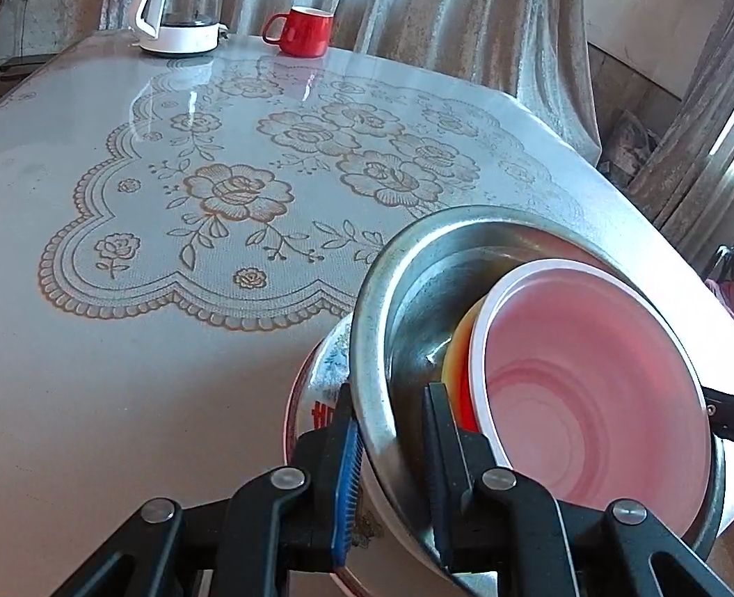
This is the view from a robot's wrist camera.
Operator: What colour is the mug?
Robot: The mug is red.
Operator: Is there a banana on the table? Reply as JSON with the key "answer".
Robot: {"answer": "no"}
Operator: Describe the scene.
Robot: A glossy pale table with a brown floral pattern holds a stack of dishes, with a pink bowl inside a metal bowl on top of a patterned dish. A mug and a white appliance with a glass body stand at the far end, in front of shiny curtains. Black gripper fingers reach in from the bottom of the view.
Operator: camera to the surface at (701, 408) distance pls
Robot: ~13.6 centimetres
